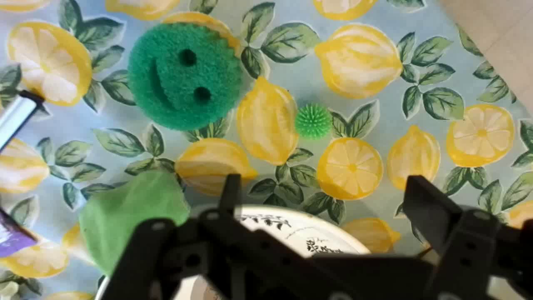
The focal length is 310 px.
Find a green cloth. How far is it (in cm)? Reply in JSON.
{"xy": [148, 198], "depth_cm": 27.9}
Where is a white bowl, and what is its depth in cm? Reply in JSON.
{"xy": [310, 236], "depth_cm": 35.0}
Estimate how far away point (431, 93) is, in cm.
32.2
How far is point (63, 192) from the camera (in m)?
0.335
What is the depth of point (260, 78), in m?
0.306
